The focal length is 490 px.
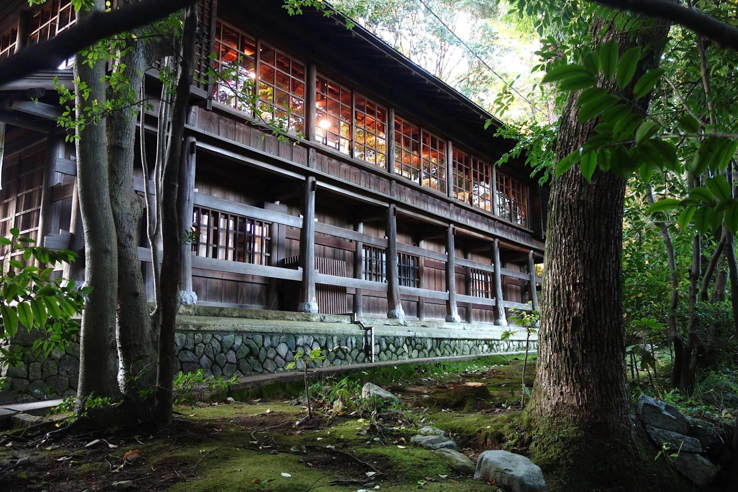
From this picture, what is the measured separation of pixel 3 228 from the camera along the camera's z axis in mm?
9117

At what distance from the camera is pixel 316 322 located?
29.1ft

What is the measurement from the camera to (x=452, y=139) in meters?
14.5

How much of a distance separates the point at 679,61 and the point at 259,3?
702 centimetres

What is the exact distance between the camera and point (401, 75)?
467 inches

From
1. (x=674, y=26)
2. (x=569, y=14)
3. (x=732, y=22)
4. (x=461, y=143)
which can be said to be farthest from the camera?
(x=461, y=143)

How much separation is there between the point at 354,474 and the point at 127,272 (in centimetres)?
251

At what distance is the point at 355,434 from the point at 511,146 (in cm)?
1368

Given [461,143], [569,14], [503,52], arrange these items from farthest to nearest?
1. [503,52]
2. [461,143]
3. [569,14]

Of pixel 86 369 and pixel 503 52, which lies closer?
pixel 86 369

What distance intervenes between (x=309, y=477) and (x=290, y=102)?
821cm

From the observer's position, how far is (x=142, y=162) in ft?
14.8

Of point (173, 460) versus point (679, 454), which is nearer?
point (173, 460)

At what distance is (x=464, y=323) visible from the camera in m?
13.2

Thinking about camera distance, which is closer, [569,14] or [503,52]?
[569,14]

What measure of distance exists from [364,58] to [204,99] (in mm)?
4677

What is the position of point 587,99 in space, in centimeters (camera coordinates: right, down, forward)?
(48, -32, 108)

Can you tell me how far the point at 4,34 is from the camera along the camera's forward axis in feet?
29.6

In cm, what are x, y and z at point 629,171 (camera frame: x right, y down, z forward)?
(57, -16, 109)

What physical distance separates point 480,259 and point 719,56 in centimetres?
1279

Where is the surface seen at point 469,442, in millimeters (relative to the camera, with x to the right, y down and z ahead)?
(869, 1690, 4250)

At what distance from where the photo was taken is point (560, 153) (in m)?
3.94

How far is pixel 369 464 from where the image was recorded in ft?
11.2
